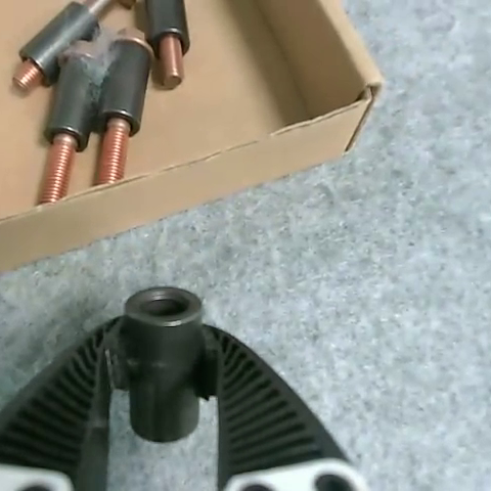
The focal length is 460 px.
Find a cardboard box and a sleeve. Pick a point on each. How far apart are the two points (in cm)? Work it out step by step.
Cardboard box: at (158, 199), depth ≈ 16.2 cm
Sleeve: at (162, 384), depth ≈ 11.4 cm
Offset across the image ≈ 5.0 cm
Depth offset = 16.2 - 11.4 = 4.8 cm
Total distance = √(offset across the image² + depth offset²) = √(5.0² + 4.8²) = 6.9 cm
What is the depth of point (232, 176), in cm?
16.5
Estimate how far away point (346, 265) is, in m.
0.164
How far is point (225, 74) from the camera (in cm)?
19.9
